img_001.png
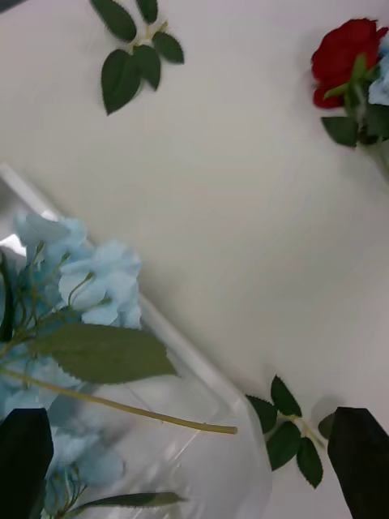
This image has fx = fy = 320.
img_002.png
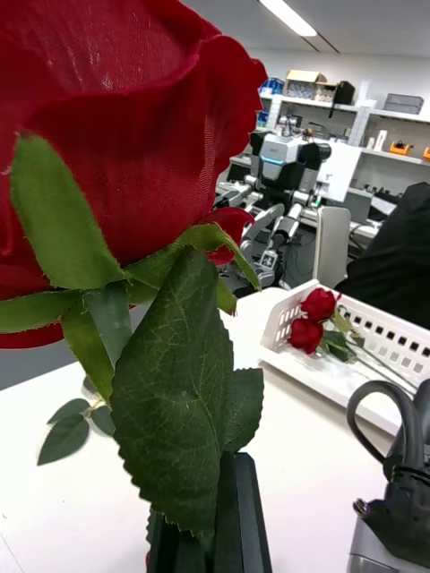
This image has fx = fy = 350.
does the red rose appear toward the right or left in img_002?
Right

